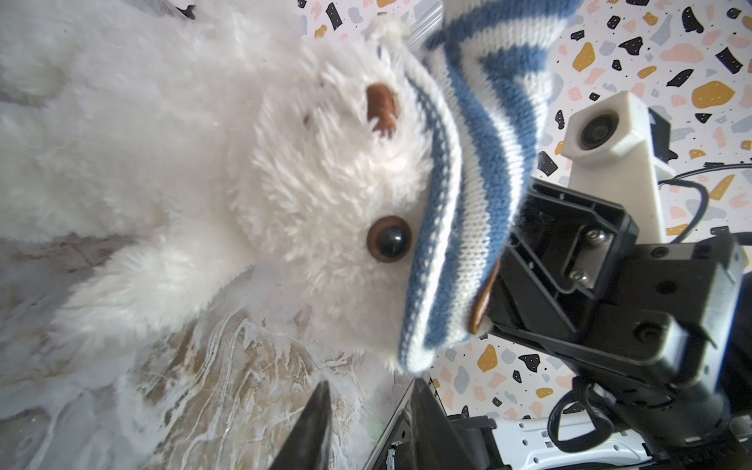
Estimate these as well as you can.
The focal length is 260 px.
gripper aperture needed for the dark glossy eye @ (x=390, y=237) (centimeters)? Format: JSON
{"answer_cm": 1.3}
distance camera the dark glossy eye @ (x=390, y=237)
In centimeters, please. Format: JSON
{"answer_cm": 7.8}
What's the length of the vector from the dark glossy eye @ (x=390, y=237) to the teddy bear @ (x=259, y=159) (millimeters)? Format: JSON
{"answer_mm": 43}
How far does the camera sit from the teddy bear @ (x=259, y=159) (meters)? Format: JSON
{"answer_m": 0.076}
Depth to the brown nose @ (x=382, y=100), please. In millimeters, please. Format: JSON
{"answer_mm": 69}
